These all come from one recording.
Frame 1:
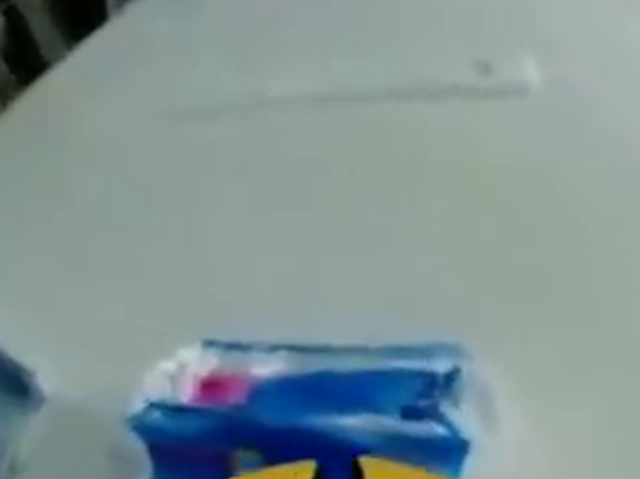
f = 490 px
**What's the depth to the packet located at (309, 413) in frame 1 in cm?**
The depth of the packet located at (309, 413) in frame 1 is 17.5 centimeters.

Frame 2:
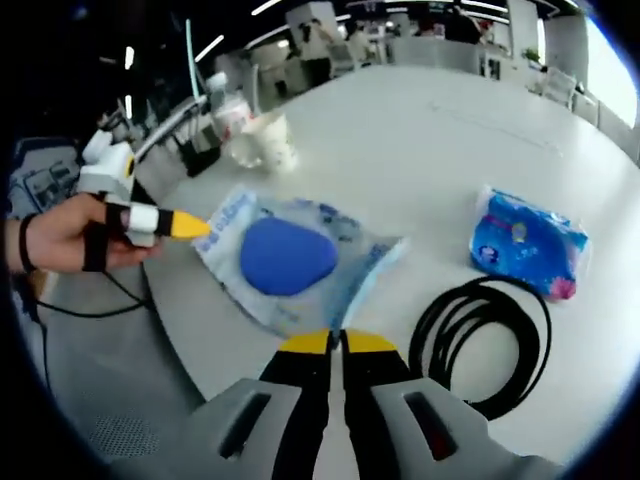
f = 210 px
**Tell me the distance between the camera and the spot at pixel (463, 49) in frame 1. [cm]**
The spot at pixel (463, 49) in frame 1 lies at roughly 39.2 centimeters from the camera.

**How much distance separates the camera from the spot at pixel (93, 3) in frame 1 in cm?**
The camera sees the spot at pixel (93, 3) in frame 1 at a depth of 281.2 centimeters.

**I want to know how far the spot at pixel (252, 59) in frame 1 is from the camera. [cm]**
The depth of the spot at pixel (252, 59) in frame 1 is 48.8 centimeters.

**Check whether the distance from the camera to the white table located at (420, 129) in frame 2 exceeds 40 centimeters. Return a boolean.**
false

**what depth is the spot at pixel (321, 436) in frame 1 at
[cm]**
The camera is separated from the spot at pixel (321, 436) in frame 1 by 16.5 centimeters.

